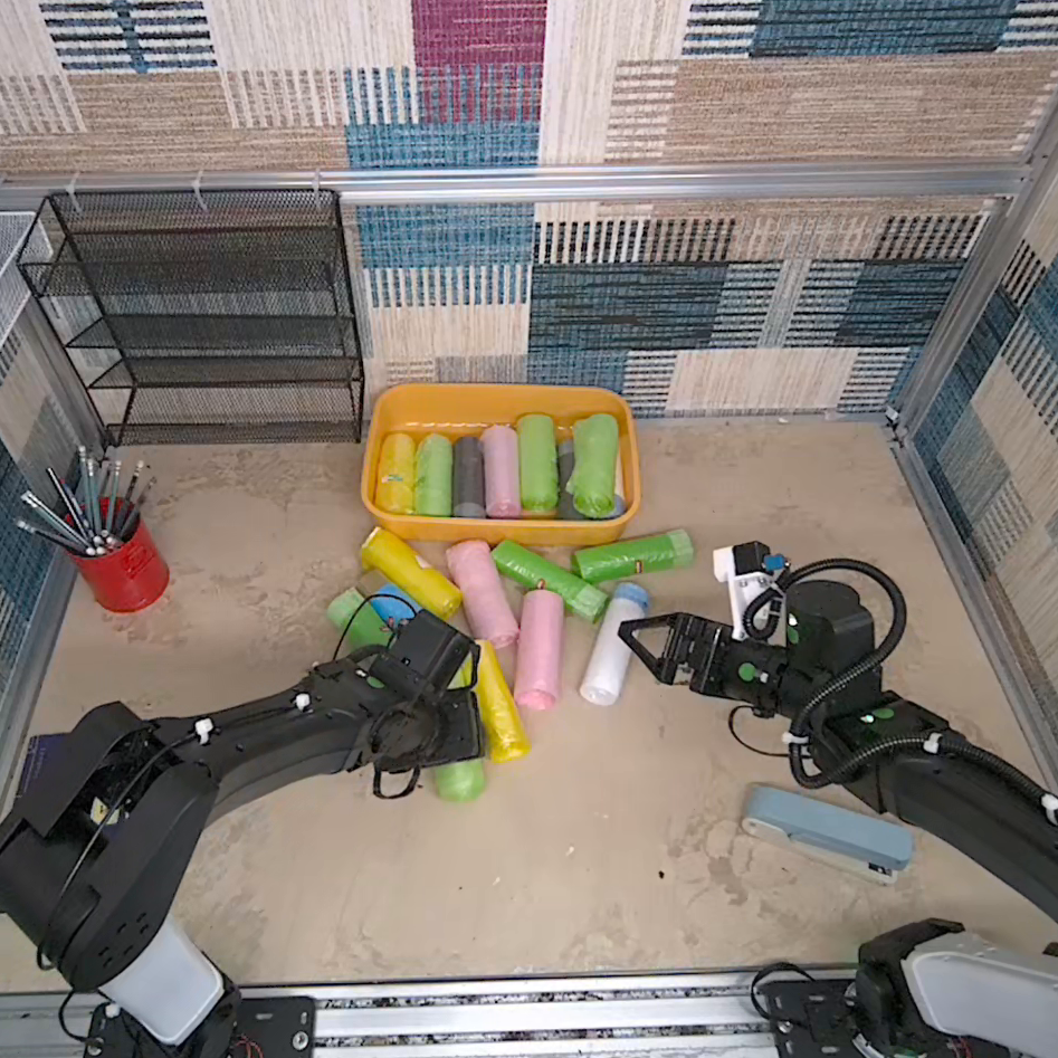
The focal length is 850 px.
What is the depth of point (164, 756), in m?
0.489
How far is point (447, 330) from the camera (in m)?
1.144
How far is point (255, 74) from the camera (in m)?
0.871
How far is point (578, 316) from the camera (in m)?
1.135
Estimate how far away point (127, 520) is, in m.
0.998
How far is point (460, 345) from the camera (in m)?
1.162
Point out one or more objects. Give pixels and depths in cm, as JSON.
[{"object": "pink roll beside grey", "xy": [501, 440], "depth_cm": 115.4}, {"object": "middle pink roll", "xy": [541, 612], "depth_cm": 99.4}, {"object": "yellow trash bag roll", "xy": [397, 465], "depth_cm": 113.0}, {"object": "small dark grey roll", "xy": [468, 454], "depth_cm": 114.4}, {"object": "black mesh shelf rack", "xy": [188, 315], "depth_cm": 111.4}, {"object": "grey blue stapler", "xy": [875, 849], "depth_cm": 79.6}]
